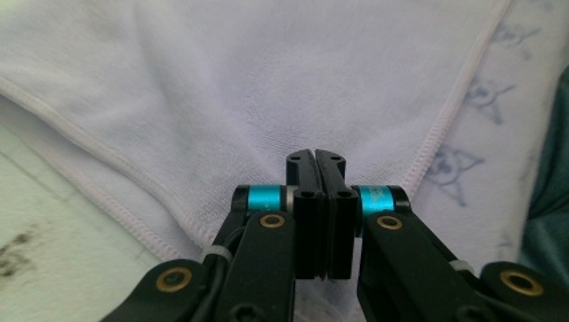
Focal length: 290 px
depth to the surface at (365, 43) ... 176 millimeters
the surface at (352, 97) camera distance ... 156 millimeters
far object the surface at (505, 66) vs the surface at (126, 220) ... The surface at (505, 66)
